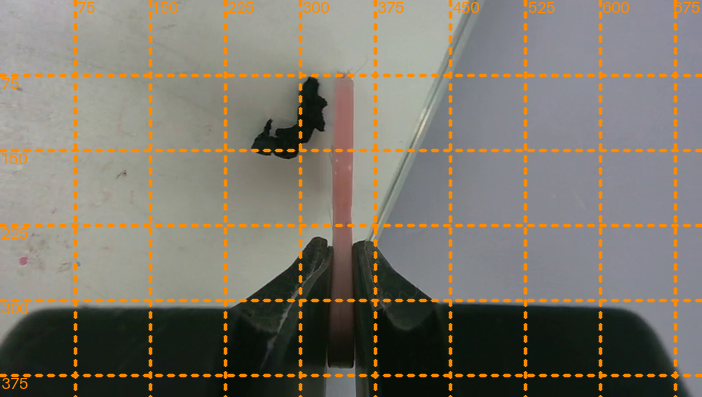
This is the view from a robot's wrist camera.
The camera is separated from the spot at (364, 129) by 306 mm.
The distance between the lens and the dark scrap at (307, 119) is 261 mm.
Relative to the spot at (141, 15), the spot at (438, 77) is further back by 136 mm.
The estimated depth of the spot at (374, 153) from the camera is 324 mm.
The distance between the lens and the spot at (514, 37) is 333 mm.
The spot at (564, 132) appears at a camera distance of 289 mm.
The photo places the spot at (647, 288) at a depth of 235 mm.
